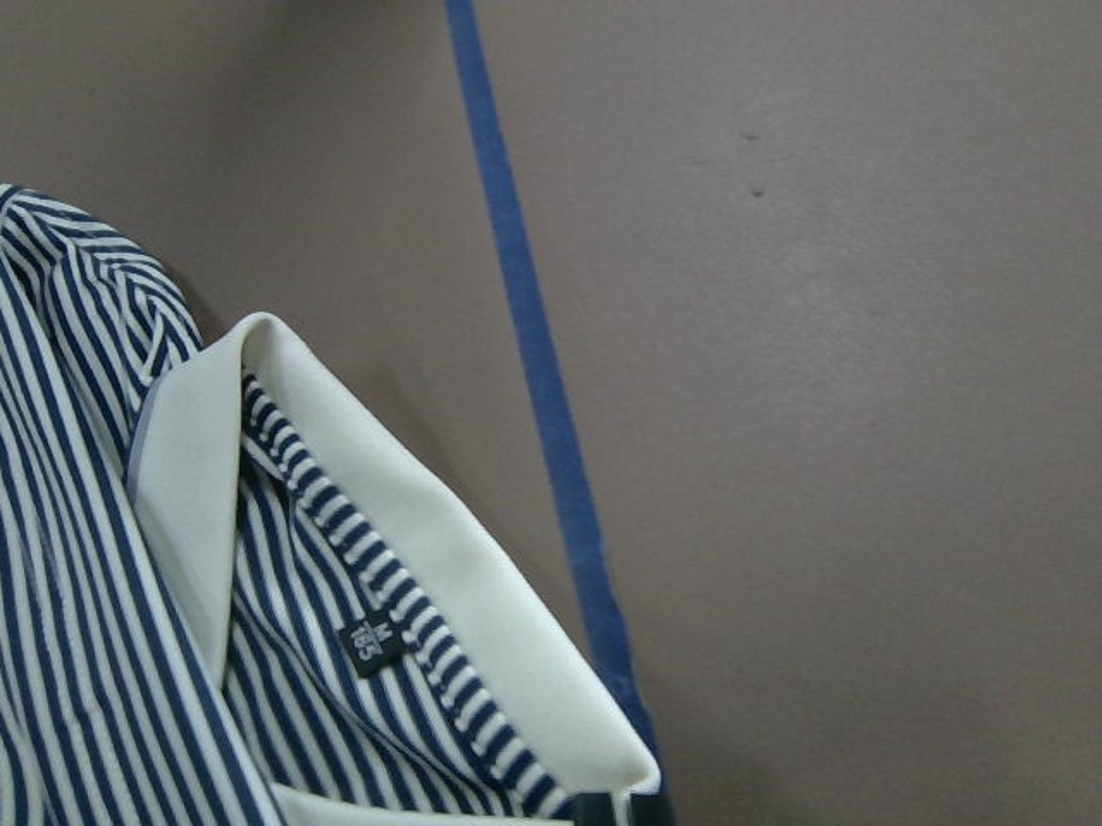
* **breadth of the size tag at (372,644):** 0.5 in
